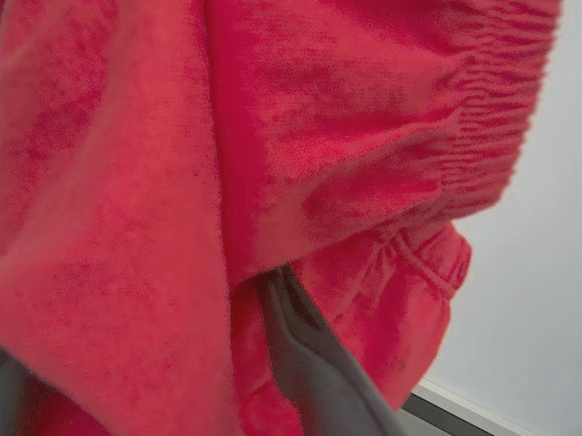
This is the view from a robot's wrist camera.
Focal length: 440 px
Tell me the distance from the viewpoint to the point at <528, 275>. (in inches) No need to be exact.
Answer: 23 in
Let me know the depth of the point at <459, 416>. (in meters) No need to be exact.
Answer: 0.69 m
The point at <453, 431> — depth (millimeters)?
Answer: 676 mm
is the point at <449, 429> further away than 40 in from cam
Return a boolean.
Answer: false
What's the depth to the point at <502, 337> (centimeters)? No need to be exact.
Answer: 62 cm
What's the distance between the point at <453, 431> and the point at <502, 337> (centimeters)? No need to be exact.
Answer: 17 cm
